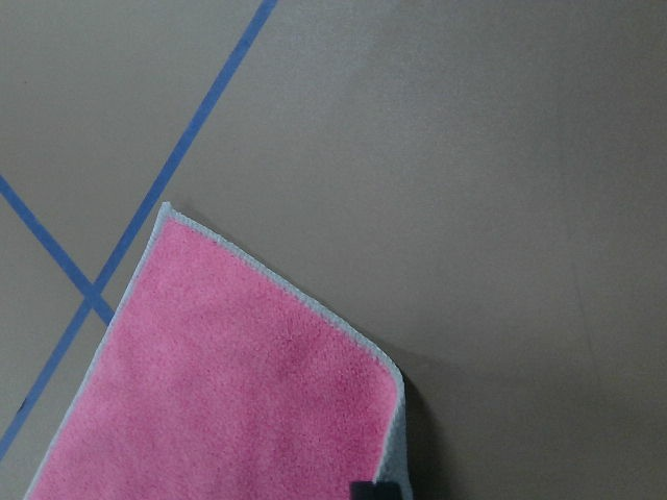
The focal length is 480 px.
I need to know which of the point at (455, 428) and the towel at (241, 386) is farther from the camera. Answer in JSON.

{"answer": "towel at (241, 386)"}

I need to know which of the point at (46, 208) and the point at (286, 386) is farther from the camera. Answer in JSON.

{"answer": "point at (46, 208)"}

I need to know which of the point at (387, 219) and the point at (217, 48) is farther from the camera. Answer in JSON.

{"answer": "point at (217, 48)"}

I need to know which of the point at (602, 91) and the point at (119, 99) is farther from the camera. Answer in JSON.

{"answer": "point at (119, 99)"}

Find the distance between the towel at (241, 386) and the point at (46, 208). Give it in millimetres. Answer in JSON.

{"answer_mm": 214}

